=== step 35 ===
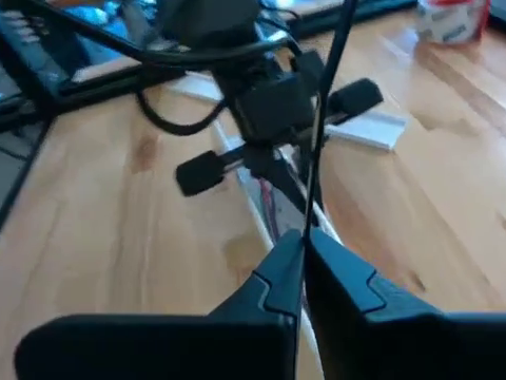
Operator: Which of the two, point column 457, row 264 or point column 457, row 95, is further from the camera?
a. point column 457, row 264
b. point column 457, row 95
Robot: b
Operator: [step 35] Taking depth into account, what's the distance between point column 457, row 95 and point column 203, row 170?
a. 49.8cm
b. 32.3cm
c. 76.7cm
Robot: b
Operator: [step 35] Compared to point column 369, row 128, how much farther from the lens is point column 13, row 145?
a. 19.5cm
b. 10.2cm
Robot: a
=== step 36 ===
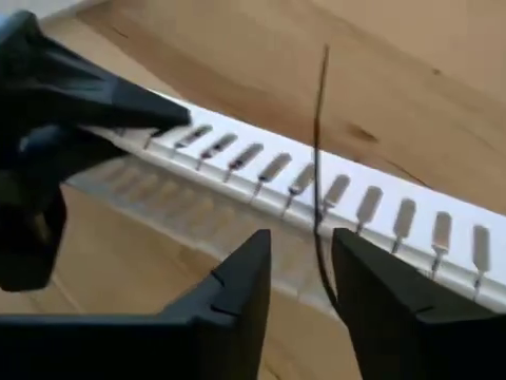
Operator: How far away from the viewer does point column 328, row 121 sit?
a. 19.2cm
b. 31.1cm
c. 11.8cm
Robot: a
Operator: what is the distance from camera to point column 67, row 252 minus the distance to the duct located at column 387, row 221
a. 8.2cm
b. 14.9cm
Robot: b
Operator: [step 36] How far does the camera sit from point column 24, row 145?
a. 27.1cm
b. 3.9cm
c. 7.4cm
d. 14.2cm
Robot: d
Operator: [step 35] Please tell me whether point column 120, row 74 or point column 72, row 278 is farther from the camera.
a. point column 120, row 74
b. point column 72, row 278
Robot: a
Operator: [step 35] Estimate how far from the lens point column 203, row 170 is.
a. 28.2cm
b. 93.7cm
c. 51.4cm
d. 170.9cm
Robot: a
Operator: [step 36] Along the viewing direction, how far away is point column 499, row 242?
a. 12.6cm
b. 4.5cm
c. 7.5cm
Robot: a
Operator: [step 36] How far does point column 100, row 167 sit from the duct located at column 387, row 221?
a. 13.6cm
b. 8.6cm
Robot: a
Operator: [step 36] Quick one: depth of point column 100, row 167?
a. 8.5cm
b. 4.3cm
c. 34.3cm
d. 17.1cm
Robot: d
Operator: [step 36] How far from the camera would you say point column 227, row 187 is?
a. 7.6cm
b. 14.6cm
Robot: b
